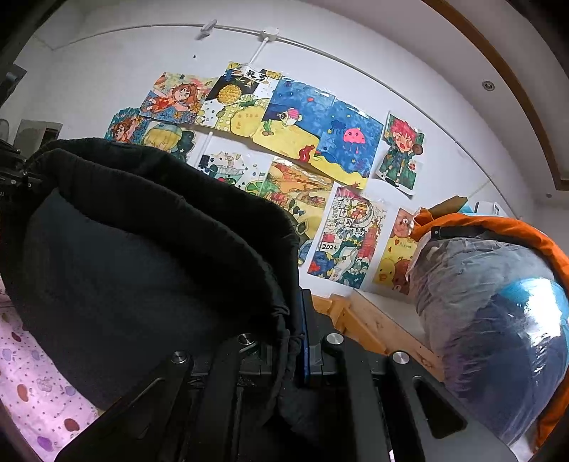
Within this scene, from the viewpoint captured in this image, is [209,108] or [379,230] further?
[379,230]

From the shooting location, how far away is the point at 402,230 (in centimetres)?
91.0

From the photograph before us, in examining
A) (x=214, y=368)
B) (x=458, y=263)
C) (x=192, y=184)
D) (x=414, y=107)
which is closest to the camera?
(x=214, y=368)

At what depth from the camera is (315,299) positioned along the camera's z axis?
818 mm

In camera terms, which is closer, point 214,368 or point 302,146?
point 214,368

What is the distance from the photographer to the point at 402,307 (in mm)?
803

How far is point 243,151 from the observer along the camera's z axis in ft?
2.552

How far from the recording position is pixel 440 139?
2.924ft

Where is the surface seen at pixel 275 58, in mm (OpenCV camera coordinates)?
(-49, -823, 737)

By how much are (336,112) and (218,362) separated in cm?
97.2

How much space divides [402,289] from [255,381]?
3.515 ft

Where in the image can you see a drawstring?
[285, 359]

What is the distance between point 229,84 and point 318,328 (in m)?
0.963

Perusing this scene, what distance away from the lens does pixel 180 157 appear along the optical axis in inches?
29.30

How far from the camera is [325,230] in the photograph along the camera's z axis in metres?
0.859

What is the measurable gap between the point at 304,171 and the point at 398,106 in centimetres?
63.4

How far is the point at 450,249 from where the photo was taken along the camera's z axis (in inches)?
14.90

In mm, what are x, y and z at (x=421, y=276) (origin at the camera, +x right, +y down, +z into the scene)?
(340, 92, 469)
